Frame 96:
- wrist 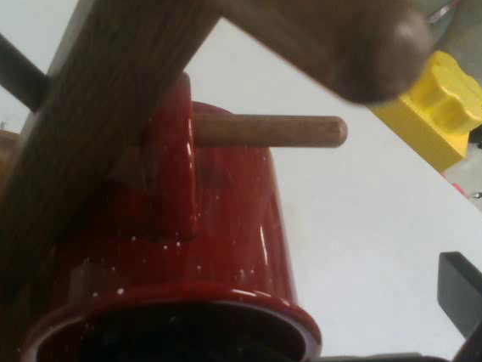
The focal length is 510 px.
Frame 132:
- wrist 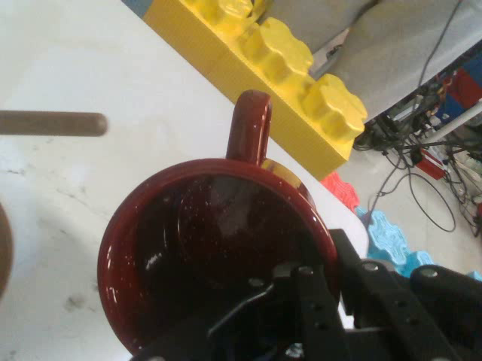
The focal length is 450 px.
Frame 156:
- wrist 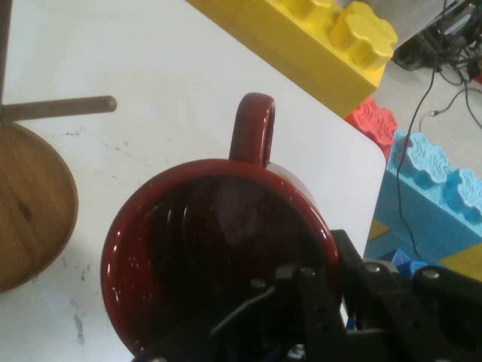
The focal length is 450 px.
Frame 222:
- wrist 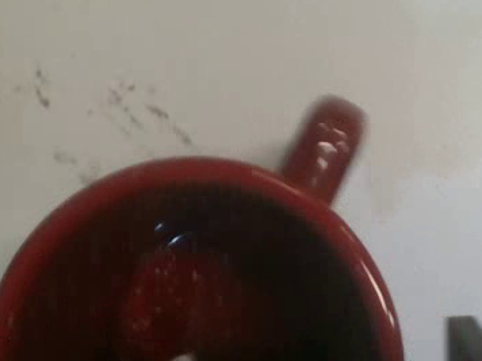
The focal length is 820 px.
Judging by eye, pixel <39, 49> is 29.1 cm from the camera.
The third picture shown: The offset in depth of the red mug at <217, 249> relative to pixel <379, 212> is -86.2 cm.
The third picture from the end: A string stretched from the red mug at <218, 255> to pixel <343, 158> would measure 64.6 cm.
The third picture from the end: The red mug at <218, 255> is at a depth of 22.4 cm.
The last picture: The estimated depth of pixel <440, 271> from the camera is 27.3 cm.
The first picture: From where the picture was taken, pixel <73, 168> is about 14.0 cm away.
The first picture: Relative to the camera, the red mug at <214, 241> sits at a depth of 15.4 cm.
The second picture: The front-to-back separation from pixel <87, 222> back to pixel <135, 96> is 10.2 cm.
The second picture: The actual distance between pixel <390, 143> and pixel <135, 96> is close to 159.6 cm.
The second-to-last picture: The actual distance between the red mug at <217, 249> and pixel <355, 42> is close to 71.2 cm.
